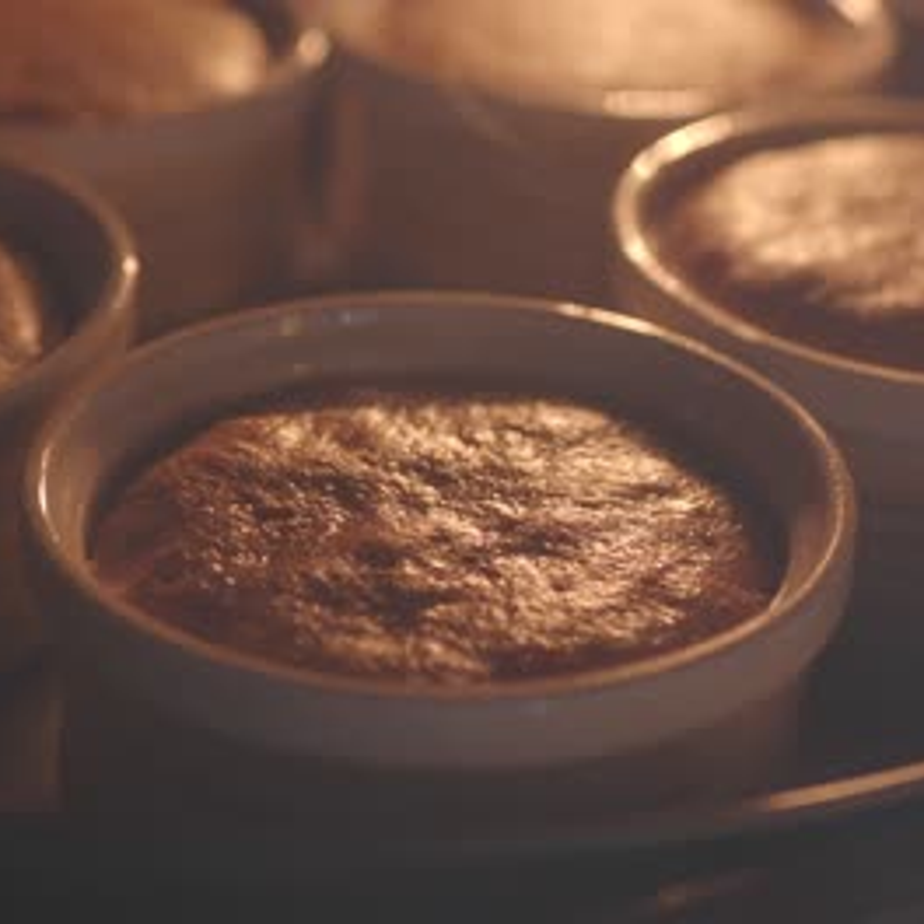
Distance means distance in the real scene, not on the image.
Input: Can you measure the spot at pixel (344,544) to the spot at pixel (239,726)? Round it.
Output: about 3 centimetres
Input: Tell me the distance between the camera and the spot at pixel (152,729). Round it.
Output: about 31 centimetres
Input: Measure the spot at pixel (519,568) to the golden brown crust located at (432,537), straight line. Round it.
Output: about 1 centimetre
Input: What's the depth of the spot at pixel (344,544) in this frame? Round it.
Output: about 33 centimetres
